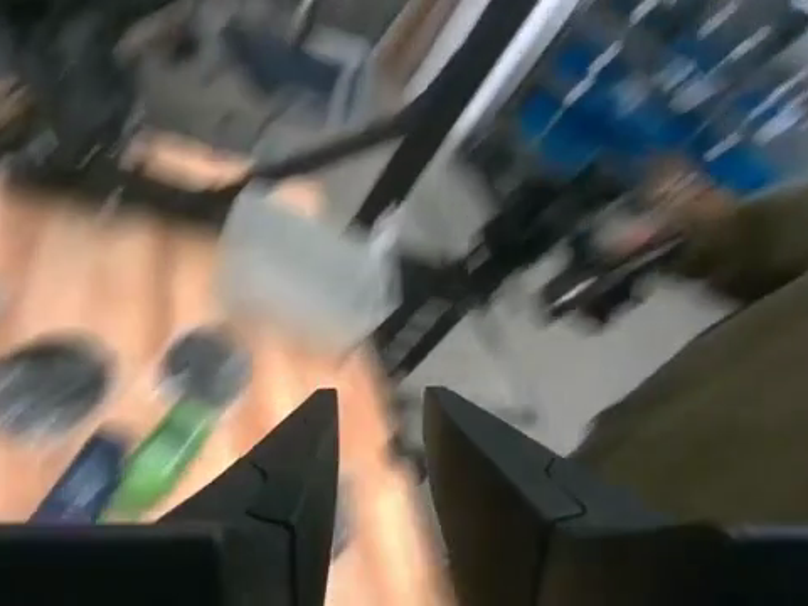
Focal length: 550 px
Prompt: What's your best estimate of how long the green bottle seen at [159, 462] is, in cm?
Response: 10.2 cm.

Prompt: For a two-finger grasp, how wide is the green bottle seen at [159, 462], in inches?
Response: 1.4 in.

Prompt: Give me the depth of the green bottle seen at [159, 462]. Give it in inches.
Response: 15.8 in.

